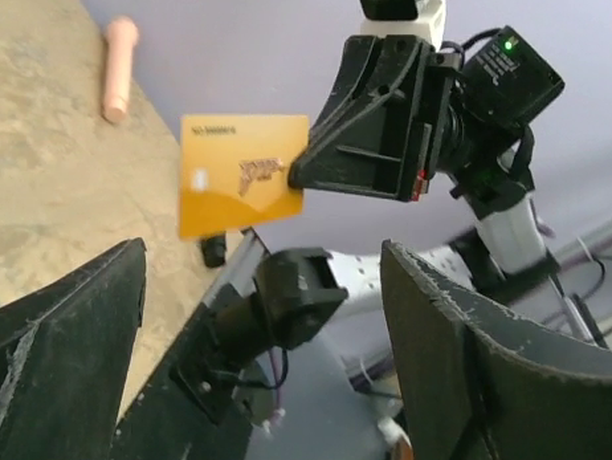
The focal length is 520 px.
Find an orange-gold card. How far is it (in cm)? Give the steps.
Location: (235, 155)
Endpoints: (243, 115), (243, 227)
Apparent size = 227 - 115 = 112 px
Physical size ~ 5.2 cm
Depth = focal length * physical size / apparent size = 520 * 5.2 / 112 = 24.1 cm
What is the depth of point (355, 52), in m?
0.33
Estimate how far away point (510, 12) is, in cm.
71.8
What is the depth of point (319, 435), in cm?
63.9
